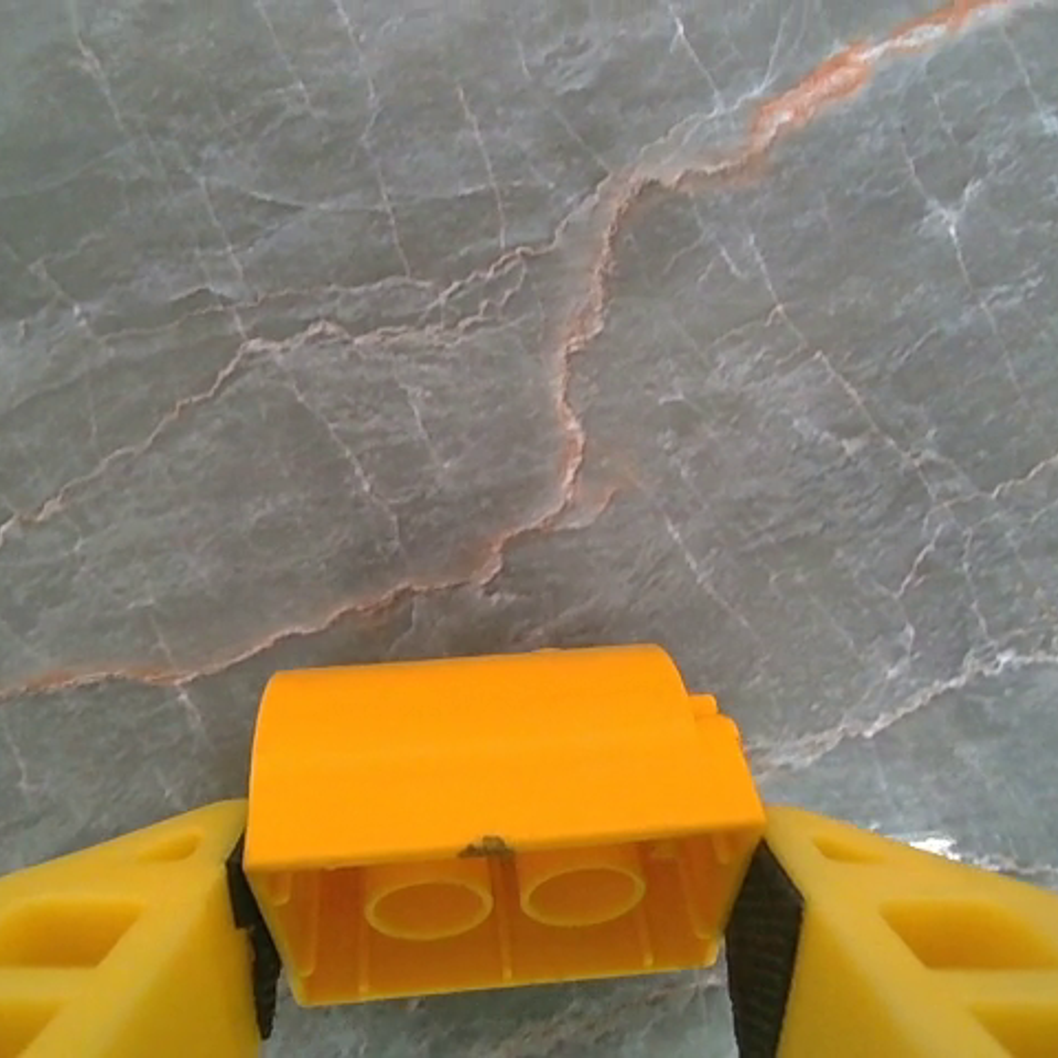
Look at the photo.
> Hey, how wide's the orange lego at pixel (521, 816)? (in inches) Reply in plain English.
To grasp the orange lego at pixel (521, 816), the gripper must open about 1.9 in.
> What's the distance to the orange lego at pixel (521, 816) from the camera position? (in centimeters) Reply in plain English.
The camera sees the orange lego at pixel (521, 816) at a depth of 8.0 cm.
